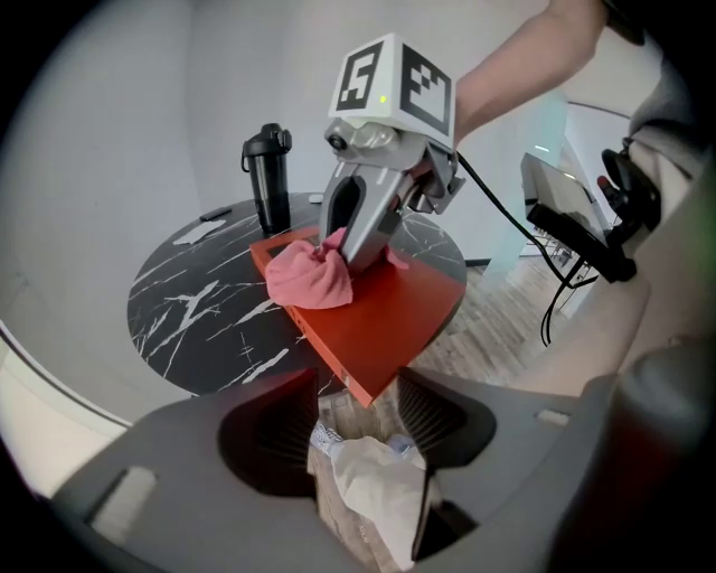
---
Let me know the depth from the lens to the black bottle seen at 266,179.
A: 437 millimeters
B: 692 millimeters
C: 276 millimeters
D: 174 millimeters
C: 276 millimeters
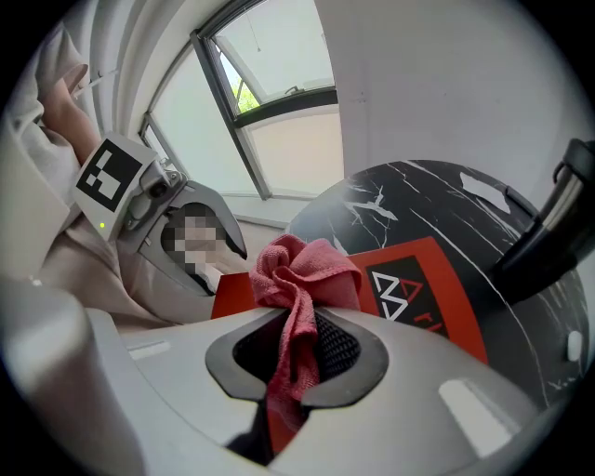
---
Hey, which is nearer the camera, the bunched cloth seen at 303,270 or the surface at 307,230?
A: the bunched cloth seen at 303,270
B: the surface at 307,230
A: the bunched cloth seen at 303,270
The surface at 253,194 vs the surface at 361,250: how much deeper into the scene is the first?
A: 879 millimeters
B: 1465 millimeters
B: 1465 millimeters
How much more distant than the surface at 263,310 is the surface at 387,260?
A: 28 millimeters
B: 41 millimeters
A: 28 millimeters
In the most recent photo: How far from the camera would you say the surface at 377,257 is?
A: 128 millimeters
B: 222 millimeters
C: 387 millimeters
A: 128 millimeters
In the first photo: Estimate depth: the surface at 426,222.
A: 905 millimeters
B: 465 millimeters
B: 465 millimeters
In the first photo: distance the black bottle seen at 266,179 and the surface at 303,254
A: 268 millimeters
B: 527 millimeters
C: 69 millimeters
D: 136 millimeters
A: 268 millimeters
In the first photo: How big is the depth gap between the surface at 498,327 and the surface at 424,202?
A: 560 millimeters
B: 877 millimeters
B: 877 millimeters
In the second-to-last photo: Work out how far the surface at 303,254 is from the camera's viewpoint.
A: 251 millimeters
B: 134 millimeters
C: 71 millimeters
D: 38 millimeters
B: 134 millimeters
